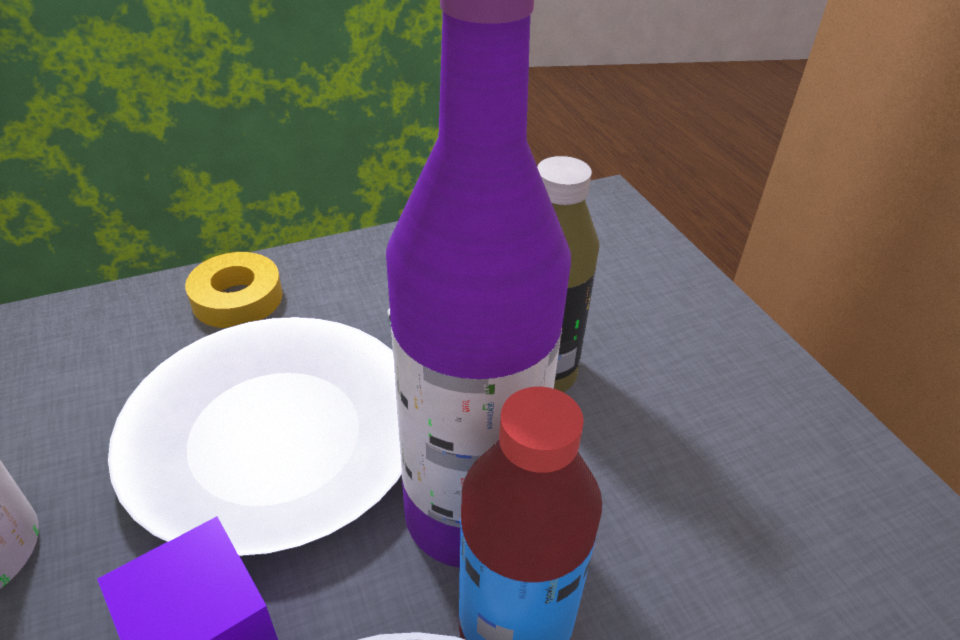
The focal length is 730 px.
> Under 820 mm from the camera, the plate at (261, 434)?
Yes.
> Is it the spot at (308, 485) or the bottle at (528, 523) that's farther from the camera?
The spot at (308, 485).
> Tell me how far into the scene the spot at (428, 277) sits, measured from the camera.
Around 273 mm.
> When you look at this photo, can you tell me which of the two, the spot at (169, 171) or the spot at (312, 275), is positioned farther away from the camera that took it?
The spot at (169, 171).
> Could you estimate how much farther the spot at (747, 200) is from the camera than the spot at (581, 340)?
Around 1729 mm.
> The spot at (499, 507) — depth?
Around 275 mm.
